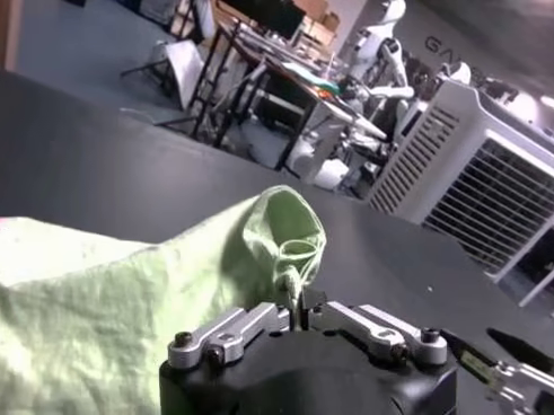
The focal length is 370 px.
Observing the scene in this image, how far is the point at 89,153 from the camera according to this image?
44.0 cm

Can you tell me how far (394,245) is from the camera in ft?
2.22

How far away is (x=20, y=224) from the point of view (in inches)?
11.50

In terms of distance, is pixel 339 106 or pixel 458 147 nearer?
pixel 458 147

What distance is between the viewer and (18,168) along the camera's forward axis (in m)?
0.36

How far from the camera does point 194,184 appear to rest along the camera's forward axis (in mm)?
501

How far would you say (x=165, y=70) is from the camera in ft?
10.87

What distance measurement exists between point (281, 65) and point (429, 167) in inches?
42.38

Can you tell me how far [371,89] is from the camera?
8.856 feet

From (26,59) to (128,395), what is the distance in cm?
298.1

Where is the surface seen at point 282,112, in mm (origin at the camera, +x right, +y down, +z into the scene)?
(63, -1040, 4058)

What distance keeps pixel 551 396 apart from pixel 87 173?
468mm

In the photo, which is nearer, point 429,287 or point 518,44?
point 429,287

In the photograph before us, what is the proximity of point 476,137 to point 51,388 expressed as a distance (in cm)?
134.1

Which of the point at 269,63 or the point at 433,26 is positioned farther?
the point at 433,26

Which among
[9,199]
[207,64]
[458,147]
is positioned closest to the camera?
[9,199]

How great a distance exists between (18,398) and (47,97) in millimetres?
429

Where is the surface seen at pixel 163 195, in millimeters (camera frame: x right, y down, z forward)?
(-136, -14, 444)

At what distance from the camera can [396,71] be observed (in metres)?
2.67

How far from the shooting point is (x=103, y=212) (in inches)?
14.55

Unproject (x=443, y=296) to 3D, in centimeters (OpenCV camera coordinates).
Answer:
(27.5, 14.6, 60.5)

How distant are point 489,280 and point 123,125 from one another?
76.4cm

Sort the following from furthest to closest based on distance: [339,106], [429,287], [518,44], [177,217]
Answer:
[518,44] → [339,106] → [429,287] → [177,217]
